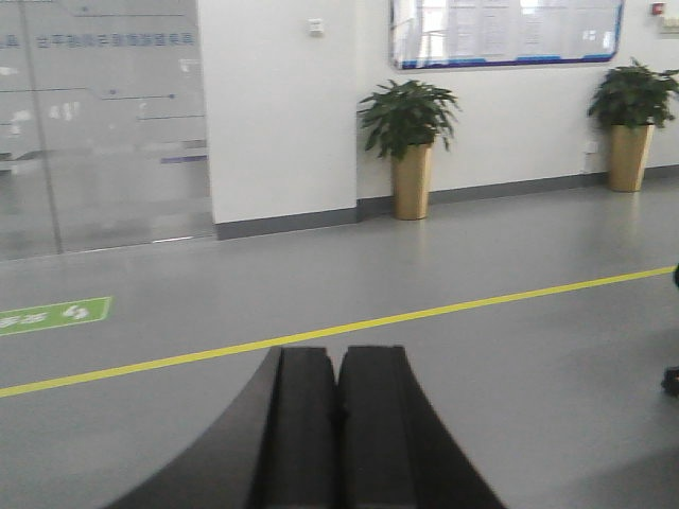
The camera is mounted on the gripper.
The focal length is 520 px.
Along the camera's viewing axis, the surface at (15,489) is 4.4 feet out.
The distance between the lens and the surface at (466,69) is 12.0 feet.
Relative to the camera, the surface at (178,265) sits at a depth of 9.4 feet.
